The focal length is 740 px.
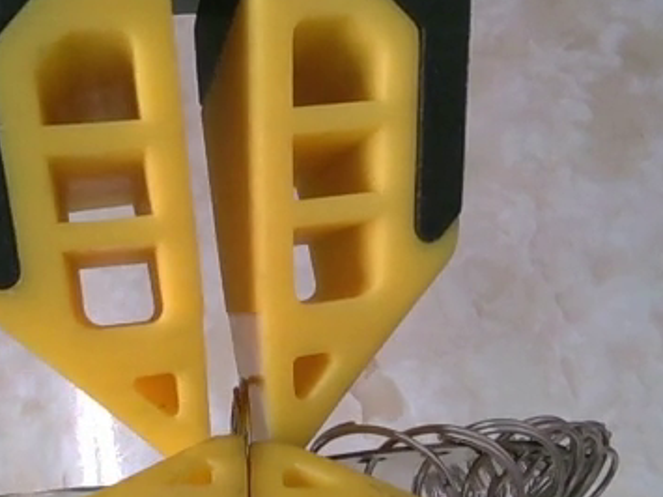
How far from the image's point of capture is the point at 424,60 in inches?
3.39

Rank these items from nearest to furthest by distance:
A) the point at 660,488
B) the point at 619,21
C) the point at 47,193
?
the point at 47,193 < the point at 660,488 < the point at 619,21

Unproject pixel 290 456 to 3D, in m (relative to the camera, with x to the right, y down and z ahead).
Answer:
(-0.005, 0.024, 0.085)

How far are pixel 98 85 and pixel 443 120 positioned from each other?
0.041m

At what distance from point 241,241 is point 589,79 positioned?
44.3 centimetres

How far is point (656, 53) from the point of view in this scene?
0.487 m

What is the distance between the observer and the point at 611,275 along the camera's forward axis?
437 millimetres

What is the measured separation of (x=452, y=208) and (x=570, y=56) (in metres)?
0.443

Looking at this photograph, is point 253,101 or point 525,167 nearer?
point 253,101

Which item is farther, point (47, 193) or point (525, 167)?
point (525, 167)

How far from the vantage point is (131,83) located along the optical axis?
86mm

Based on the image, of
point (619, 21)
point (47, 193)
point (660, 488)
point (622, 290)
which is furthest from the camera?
point (619, 21)

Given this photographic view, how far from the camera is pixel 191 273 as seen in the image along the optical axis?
8.4 centimetres

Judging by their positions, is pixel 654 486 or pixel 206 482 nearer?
pixel 206 482

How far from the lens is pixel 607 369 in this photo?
419 mm

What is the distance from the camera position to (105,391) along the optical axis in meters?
0.085

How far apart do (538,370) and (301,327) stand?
0.357 meters

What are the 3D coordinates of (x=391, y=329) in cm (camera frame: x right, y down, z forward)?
(0.7, 1.0, 9.5)

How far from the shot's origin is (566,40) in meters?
0.500

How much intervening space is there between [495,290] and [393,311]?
361mm

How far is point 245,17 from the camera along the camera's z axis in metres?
0.082

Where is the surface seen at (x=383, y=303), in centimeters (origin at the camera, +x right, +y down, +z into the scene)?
(0.6, 0.7, 9.3)
